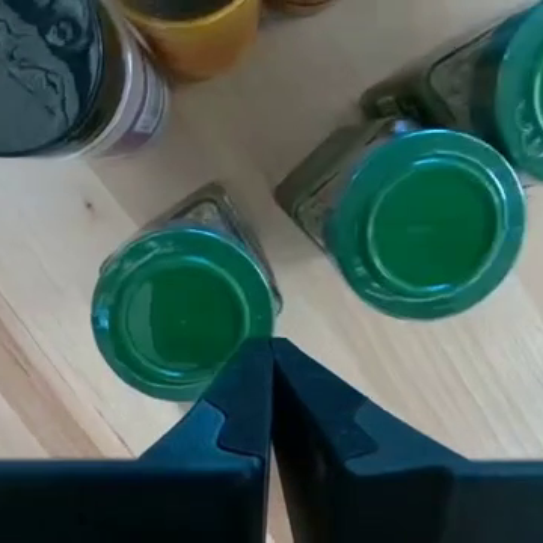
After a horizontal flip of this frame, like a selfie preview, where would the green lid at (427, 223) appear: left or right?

Left

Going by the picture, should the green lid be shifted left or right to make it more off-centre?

Right

